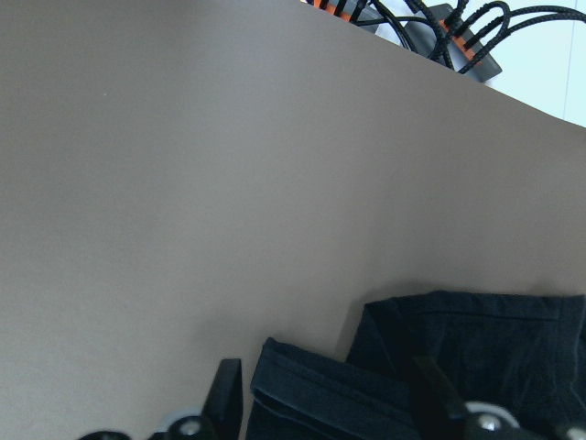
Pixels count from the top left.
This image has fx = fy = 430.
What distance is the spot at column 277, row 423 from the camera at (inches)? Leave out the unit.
9.4
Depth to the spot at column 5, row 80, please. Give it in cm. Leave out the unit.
25.9
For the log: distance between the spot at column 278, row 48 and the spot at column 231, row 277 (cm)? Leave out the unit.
16.9
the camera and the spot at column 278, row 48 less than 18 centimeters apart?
No
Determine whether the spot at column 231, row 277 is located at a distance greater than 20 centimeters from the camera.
Yes
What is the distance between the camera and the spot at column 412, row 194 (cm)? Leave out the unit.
30.8
